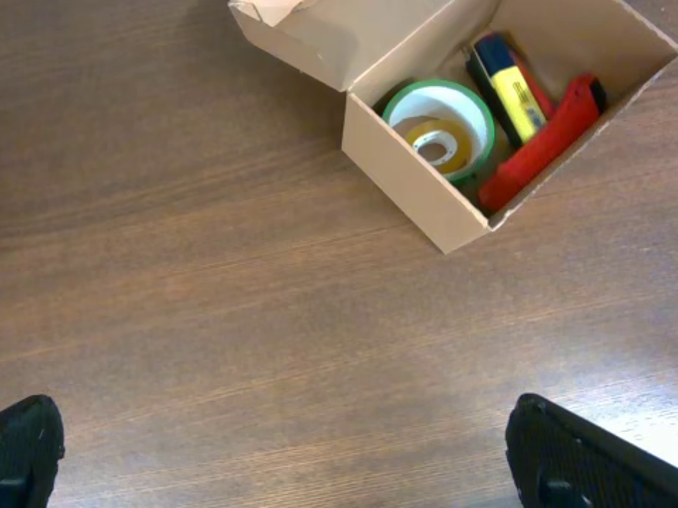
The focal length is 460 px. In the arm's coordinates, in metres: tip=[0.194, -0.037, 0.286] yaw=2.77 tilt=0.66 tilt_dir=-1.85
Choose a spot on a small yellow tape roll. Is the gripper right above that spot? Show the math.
Small yellow tape roll: pixel (444, 133)
Going straight down, the gripper lands at: (311, 365)
Gap right in the picture ≈ 0.116 m
Gap up in the picture ≈ 0.200 m
Picture right, in the arm's axes = (cos(yaw), sin(yaw)) = (cos(2.77), sin(2.77)) = (-0.932, 0.363)
Picture up, in the arm's axes = (-sin(yaw), cos(yaw)) = (-0.363, -0.932)
Move = gap right × picture right + gap up × picture up = 0.116 × (-0.932, 0.363) + 0.200 × (-0.363, -0.932) = (-0.181, -0.144) m
Target = tip + move = (0.194, -0.037) + (-0.181, -0.144) = (0.013, -0.181) m
Length of the move = √((-0.181)² + (-0.144)²) = 0.231 m
Lined up (within 0.02 m)? 0.231 ≥ 0.02, so no
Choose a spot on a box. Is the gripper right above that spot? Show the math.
Box: pixel (365, 44)
Going straight down, the gripper lands at: (311, 365)
Gap right in the picture ≈ 0.040 m
Gap up in the picture ≈ 0.229 m
Picture right, in the arm's axes = (cos(yaw), sin(yaw)) = (cos(2.77), sin(2.77)) = (-0.932, 0.363)
Picture up, in the arm's axes = (-sin(yaw), cos(yaw)) = (-0.363, -0.932)
Move = gap right × picture right + gap up × picture up = 0.040 × (-0.932, 0.363) + 0.229 × (-0.363, -0.932) = (-0.120, -0.199) m
Target = tip + move = (0.194, -0.037) + (-0.120, -0.199) = (0.074, -0.236) m
Length of the move = √((-0.120)² + (-0.199)²) = 0.232 m
Lined up (within 0.02 m)? 0.232 ≥ 0.02, so no
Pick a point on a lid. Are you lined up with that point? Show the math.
Lid: pixel (331, 35)
Going straight down, the gripper lands at: (311, 365)
Gap right in the picture ≈ 0.016 m
Gap up in the picture ≈ 0.241 m
Picture right, in the arm's axes = (cos(yaw), sin(yaw)) = (cos(2.77), sin(2.77)) = (-0.932, 0.363)
Picture up, in the arm's axes = (-sin(yaw), cos(yaw)) = (-0.363, -0.932)
Move = gap right × picture right + gap up × picture up = 0.016 × (-0.932, 0.363) + 0.241 × (-0.363, -0.932) = (-0.102, -0.219) m
Target = tip + move = (0.194, -0.037) + (-0.102, -0.219) = (0.092, -0.256) m
Length of the move = √((-0.102)² + (-0.219)²) = 0.242 m
Lined up (within 0.02 m)? 0.242 ≥ 0.02, so no
